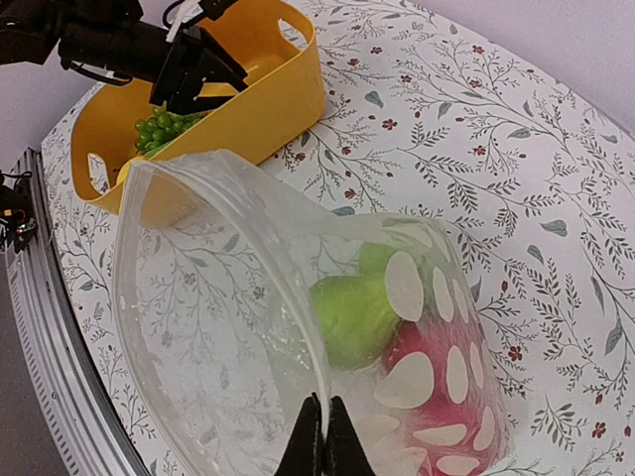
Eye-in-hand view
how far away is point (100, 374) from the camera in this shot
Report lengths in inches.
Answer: ~13.3 in
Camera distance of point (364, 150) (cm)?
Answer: ~36.6 cm
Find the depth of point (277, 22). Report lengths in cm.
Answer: ~37.6 cm
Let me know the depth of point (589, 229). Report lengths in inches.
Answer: ~10.8 in
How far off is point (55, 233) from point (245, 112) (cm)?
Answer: ~42.0 cm
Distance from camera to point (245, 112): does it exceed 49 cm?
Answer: no
